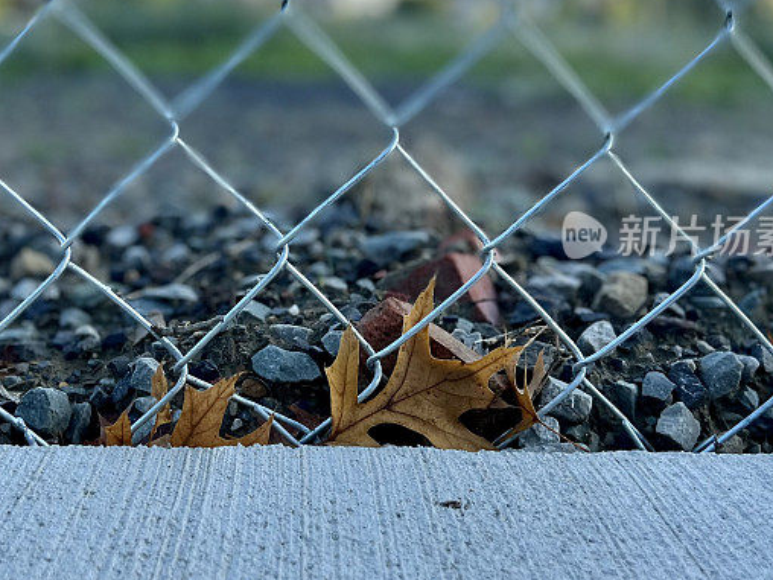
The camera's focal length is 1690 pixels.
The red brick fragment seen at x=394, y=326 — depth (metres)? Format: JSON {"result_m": 0.78}
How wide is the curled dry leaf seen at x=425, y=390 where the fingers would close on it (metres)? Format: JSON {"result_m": 0.09}
